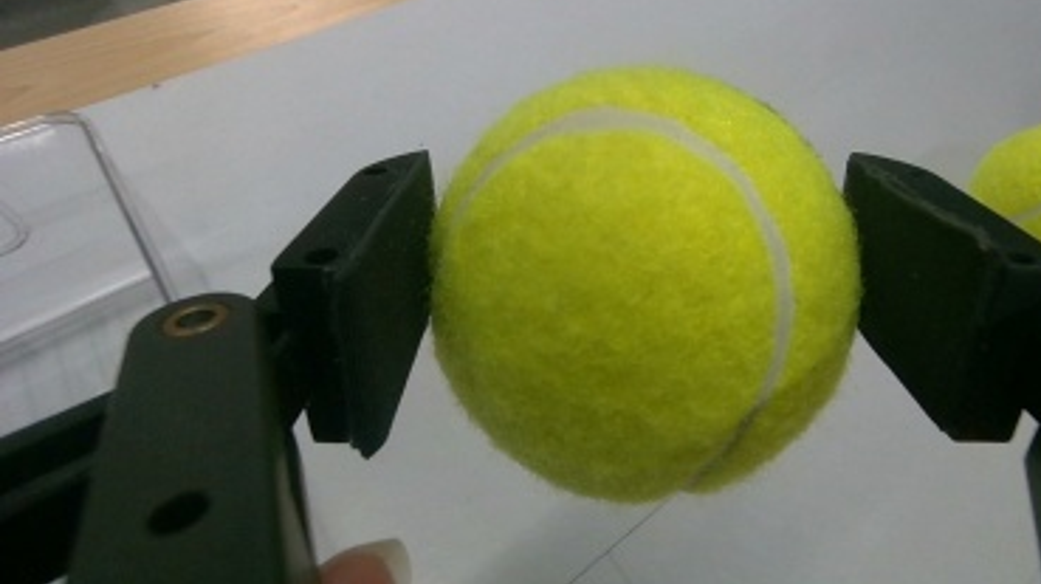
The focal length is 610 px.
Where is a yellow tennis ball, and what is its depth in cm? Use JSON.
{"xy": [647, 280], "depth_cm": 7.9}
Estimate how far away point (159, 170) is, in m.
0.266
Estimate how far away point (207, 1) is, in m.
0.376
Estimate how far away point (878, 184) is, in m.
0.097
